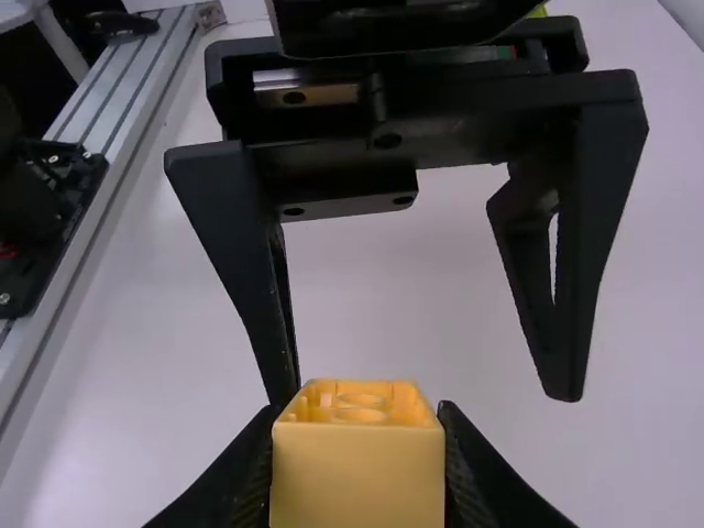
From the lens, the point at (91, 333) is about 15.1 inches away.
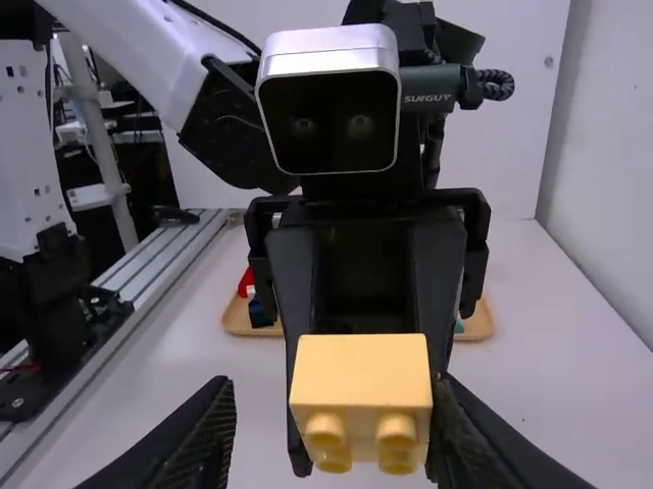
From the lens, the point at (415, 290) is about 5.2 inches away.
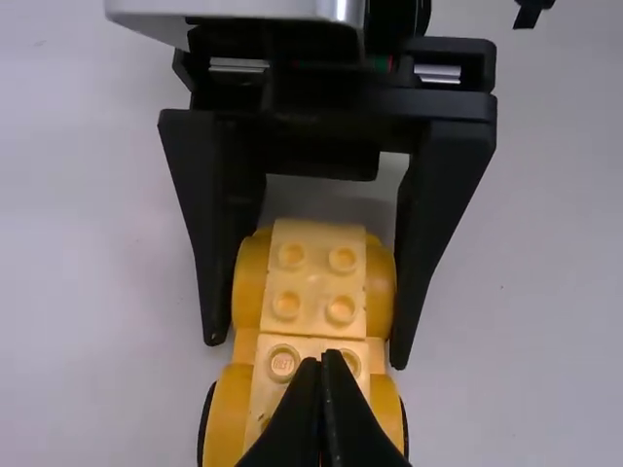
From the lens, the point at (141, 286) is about 6.1 inches away.
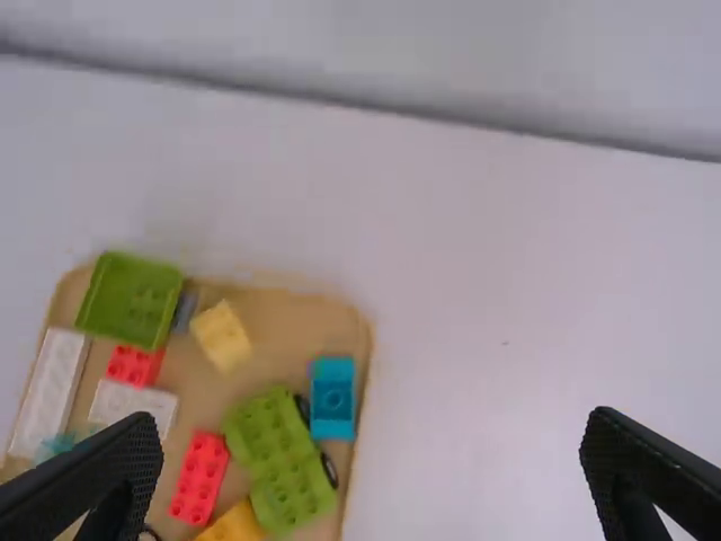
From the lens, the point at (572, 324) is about 14.3 inches away.
